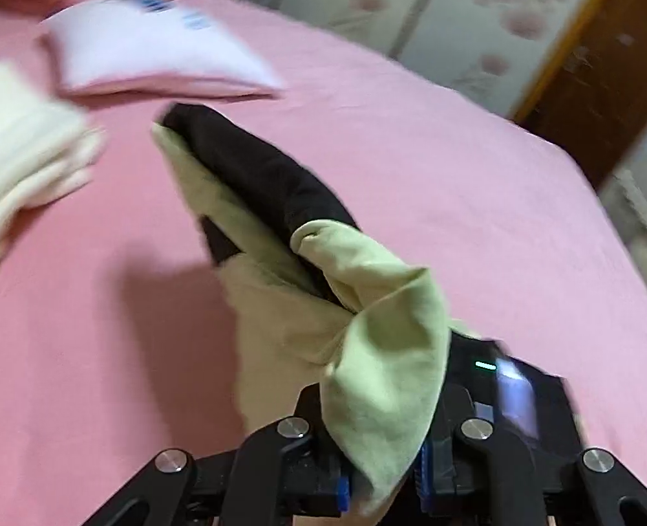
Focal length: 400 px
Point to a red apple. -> There isn't a red apple in this view.
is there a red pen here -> no
is there a pink bed here -> yes
